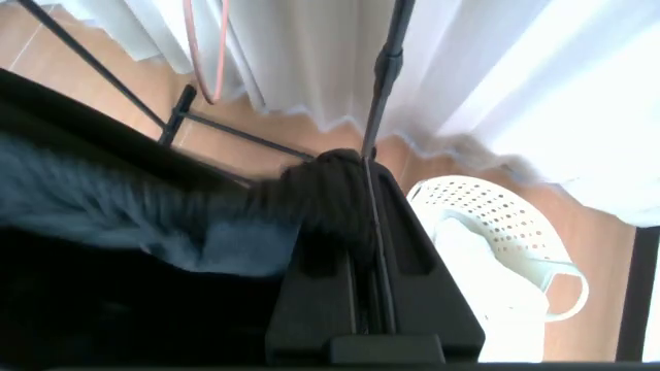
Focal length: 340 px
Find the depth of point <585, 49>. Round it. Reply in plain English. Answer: The distance from the camera to point <585, 49> is 60 centimeters.
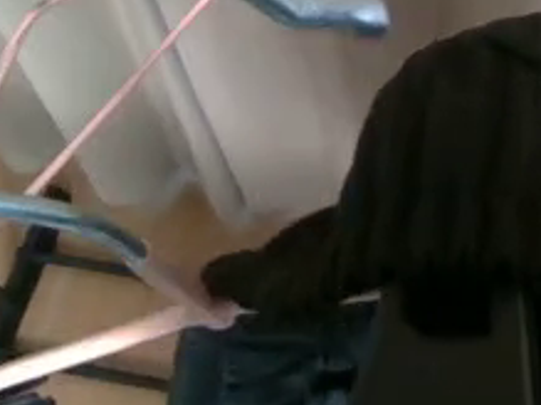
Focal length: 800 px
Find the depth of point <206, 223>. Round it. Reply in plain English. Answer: The distance from the camera to point <206, 223> is 147 centimeters.
